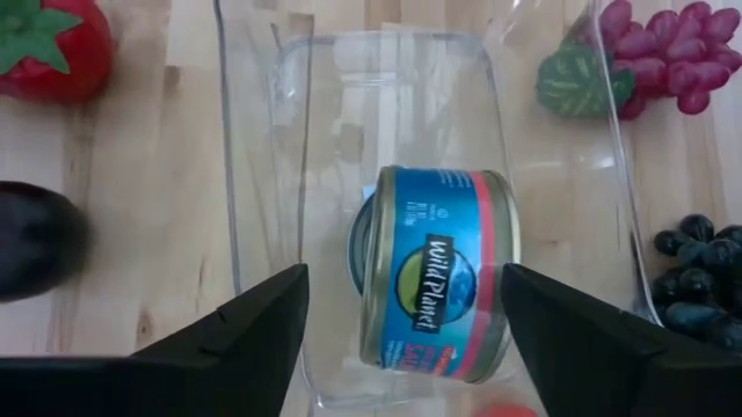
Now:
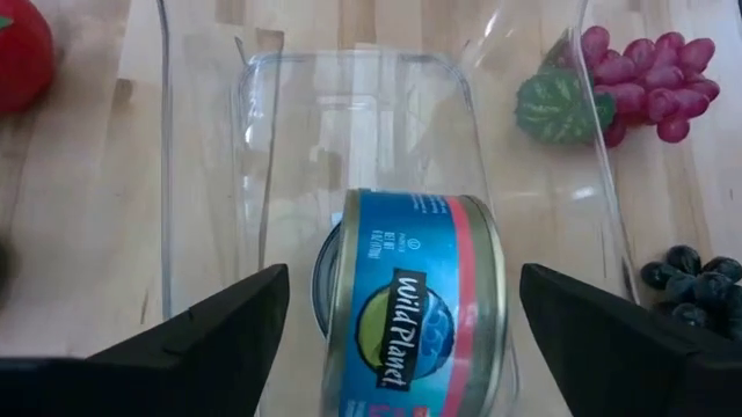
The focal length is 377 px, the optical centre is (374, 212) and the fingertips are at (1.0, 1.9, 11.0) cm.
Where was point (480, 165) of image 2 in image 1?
[500, 137]
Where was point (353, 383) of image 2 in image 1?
[392, 326]
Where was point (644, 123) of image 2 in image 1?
[664, 95]
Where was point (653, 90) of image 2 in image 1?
[673, 64]
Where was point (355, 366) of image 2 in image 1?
[394, 313]
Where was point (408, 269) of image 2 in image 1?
[438, 234]
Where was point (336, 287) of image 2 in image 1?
[376, 251]
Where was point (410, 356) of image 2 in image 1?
[440, 304]
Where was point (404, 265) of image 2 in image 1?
[434, 231]
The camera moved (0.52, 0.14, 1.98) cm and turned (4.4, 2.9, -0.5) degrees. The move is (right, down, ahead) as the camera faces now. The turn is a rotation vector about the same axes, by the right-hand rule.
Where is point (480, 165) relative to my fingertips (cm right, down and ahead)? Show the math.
Same point in image 1: (500, 137)
Lens distortion: small
With the camera's turn undone = (500, 137) rotated by (-4.4, -2.9, 0.5) degrees = (478, 169)
Disparity in y = 169 - 165 = 4 px, too small to triangulate
Depth by eye ≈ 23.6 cm
Right of the camera = (x - centre x) × depth / focal length = (480 - 374) × 23.6 / 377 = 6.6 cm
Down from the camera = (y - centre y) × depth / focal length = (165 - 212) × 23.6 / 377 = -2.9 cm
Offset = (right, down, depth) - fingertips = (6.6, -2.9, 23.6) - (1.0, 1.9, 11.0) = (5.6, -4.8, 12.6) cm
Would closing now pinch that exact spot? no
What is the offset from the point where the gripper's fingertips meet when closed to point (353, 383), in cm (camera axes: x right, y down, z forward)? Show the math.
Same point in image 1: (392, 326)
Lens distortion: small
With the camera's turn undone = (392, 326) rotated by (-4.4, -2.9, 0.5) degrees = (372, 358)
Disparity in y = 358 - 383 = -25 px
Pixels from centre = 358 - 212 = 146 px
Depth = (focal length × move down - pixels from centre × move ahead) / disparity = (377 × 0.14 - 146 × 1.98) / (-25) = (52.78 - 289.08) / (-25) = -236.3 / (-25) = 9.5 cm
Right of the camera = (x - centre x) × depth / focal length = (353 - 374) × 9.5 / 377 = -0.5 cm
Down from the camera = (y - centre y) × depth / focal length = (383 - 212) × 9.5 / 377 = 4.3 cm
Offset = (right, down, depth) - fingertips = (-0.5, 4.3, 9.5) - (1.0, 1.9, 11.0) = (-1.5, 2.4, -1.5) cm
Would closing now pinch that exact spot? maybe
